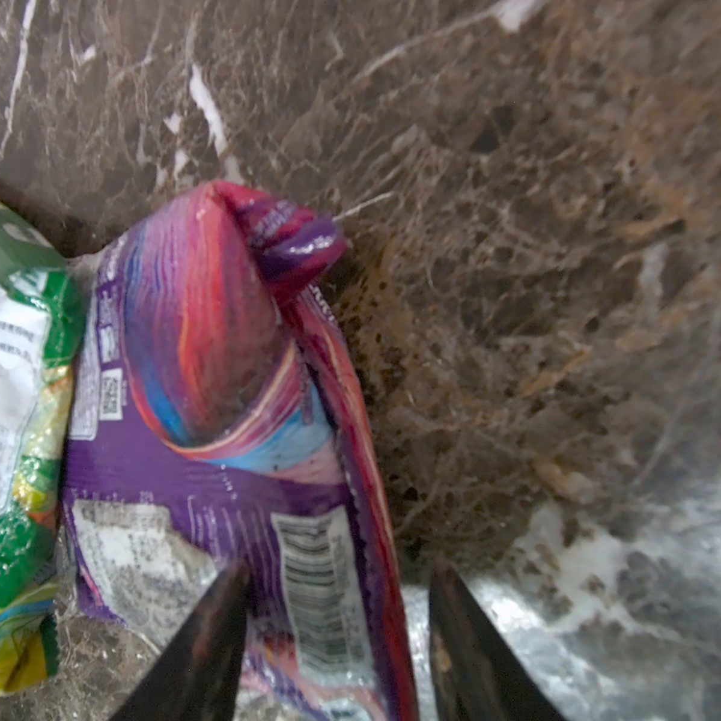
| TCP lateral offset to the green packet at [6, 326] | 0.084 meters left |
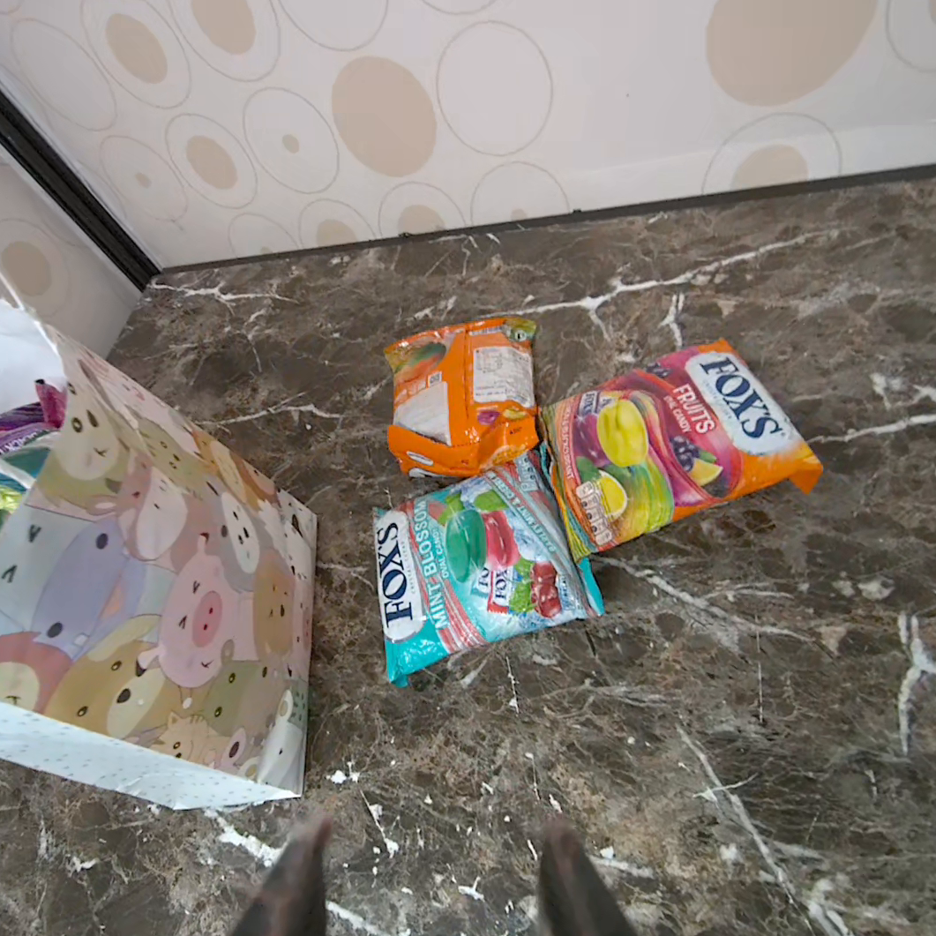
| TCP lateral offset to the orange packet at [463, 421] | 0.029 meters right |
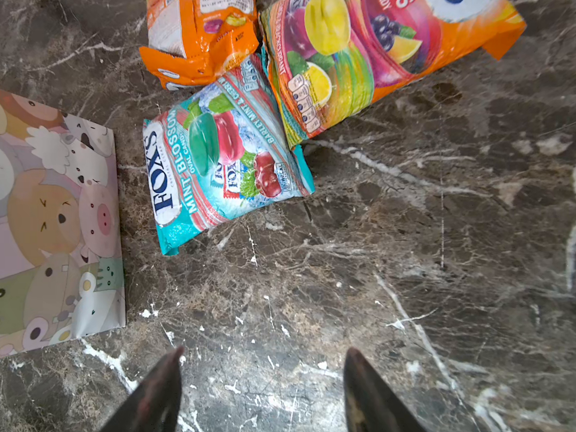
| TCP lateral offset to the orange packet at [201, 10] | 0.049 meters left |
